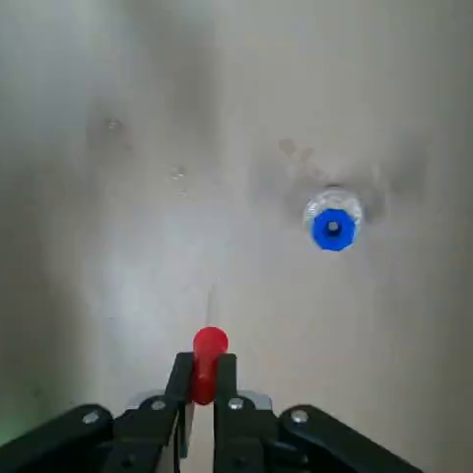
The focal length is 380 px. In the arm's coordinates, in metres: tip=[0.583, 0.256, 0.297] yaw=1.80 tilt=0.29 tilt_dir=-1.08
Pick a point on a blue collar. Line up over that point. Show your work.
Blue collar: pixel (333, 226)
Going straight down, the gripper lands at: (294, 239)
Gap right in the picture ≈ 0.044 m
Gap up in the picture ≈ 0.030 m
Picture right, in the arm's axes = (cos(yaw), sin(yaw)) = (cos(1.80), sin(1.80)) = (-0.227, 0.974)
Picture up, in the arm's axes = (-sin(yaw), cos(yaw)) = (-0.974, -0.227)
Move = gap right × picture right + gap up × picture up = 0.044 × (-0.227, 0.974) + 0.030 × (-0.974, -0.227) = (-0.039, 0.036) m
Goal = tip + move = (0.583, 0.256) + (-0.039, 0.036) = (0.544, 0.292) m
Distance to move = √((-0.039)² + 0.036²) = 0.053 m
Lined up to begin with (within 0.02 m)? 0.053 ≥ 0.02, so no
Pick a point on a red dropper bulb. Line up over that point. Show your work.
Red dropper bulb: pixel (207, 352)
Going straight down, the gripper lands at: (294, 239)
Gap right in the picture ≈ 0.001 m
Gap up in the picture ≈ 0.010 m, after correcting for the viewing angle (in raw pixels, the point is below the landing spot)
Picture right, in the arm's axes = (cos(yaw), sin(yaw)) = (cos(1.80), sin(1.80)) = (-0.227, 0.974)
Picture up, in the arm's axes = (-sin(yaw), cos(yaw)) = (-0.974, -0.227)
Move = gap right × picture right + gap up × picture up = 0.001 × (-0.227, 0.974) + 0.010 × (-0.974, -0.227) = (-0.010, -0.001) m
Goal = tip + move = (0.583, 0.256) + (-0.010, -0.001) = (0.573, 0.255) m
Distance to move = √((-0.010)² + (-0.001)²) = 0.010 m
Lined up to begin with (within 0.02 m)? 0.010 < 0.02, so yes
